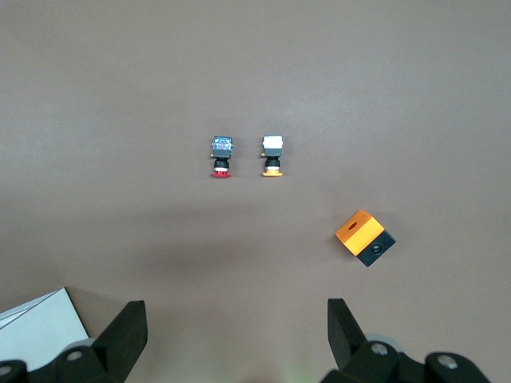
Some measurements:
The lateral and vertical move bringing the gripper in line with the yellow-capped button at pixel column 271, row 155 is 4.2 cm to the right and 8.1 cm up.
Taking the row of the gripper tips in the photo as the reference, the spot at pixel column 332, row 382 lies below it.
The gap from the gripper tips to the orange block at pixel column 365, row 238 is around 44.0 cm.
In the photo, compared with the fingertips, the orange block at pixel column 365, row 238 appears higher.
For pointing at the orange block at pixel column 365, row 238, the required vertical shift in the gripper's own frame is down.
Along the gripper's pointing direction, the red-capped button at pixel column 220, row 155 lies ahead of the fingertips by 43.7 cm.
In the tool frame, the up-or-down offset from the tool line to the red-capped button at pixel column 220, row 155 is 8.0 cm up.
